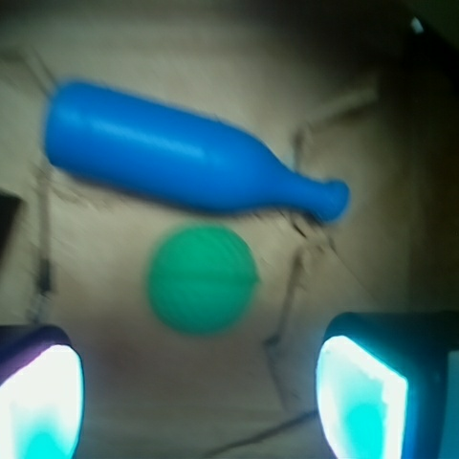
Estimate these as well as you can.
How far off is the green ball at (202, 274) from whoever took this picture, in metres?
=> 0.101 m
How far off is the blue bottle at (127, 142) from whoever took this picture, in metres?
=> 0.105 m
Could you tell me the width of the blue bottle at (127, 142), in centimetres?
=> 3.2 cm
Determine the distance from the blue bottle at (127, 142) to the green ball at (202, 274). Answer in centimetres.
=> 5.0 cm
